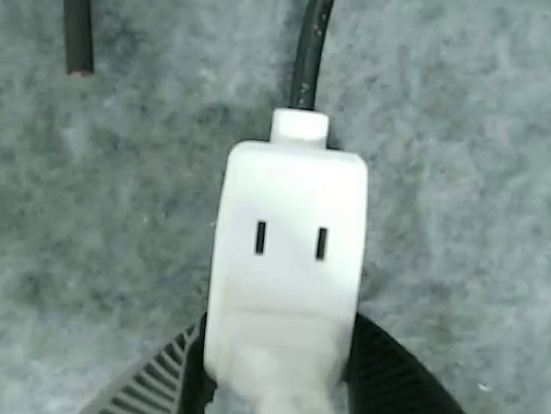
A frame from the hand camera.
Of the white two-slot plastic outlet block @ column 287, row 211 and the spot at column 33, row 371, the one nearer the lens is the white two-slot plastic outlet block @ column 287, row 211.
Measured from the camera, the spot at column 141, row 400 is 0.091 m away.
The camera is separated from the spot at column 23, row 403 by 0.168 m.
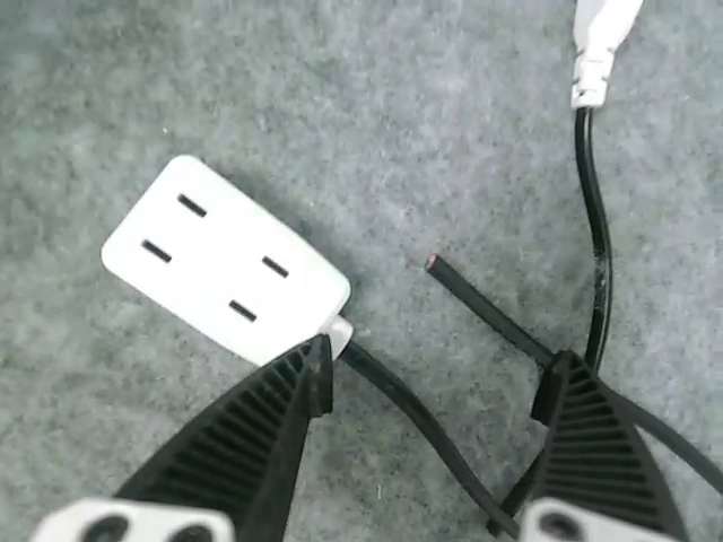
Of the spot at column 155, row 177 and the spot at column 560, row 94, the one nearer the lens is the spot at column 155, row 177.
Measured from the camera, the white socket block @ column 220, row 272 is 0.110 m away.
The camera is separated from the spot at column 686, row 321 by 0.160 m.
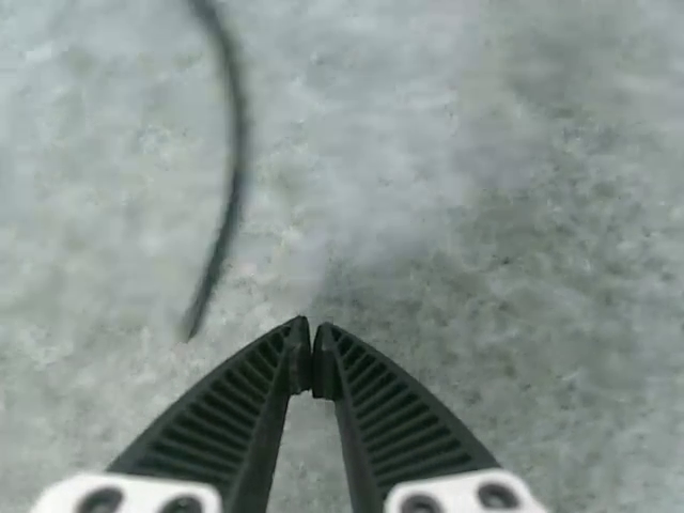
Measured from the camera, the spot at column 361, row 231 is 0.144 m away.
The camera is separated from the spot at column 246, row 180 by 0.141 m.
